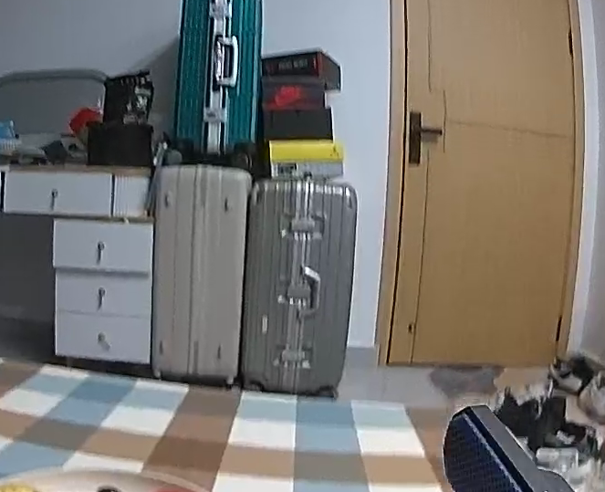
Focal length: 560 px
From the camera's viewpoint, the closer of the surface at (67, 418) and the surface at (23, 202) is the surface at (67, 418).
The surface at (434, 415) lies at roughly 2.2 feet from the camera.
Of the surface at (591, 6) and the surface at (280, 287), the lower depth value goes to the surface at (280, 287).
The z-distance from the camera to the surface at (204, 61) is 6.6 feet.
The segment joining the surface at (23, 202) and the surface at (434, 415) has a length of 5.8 feet.
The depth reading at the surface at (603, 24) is 8.3 feet.
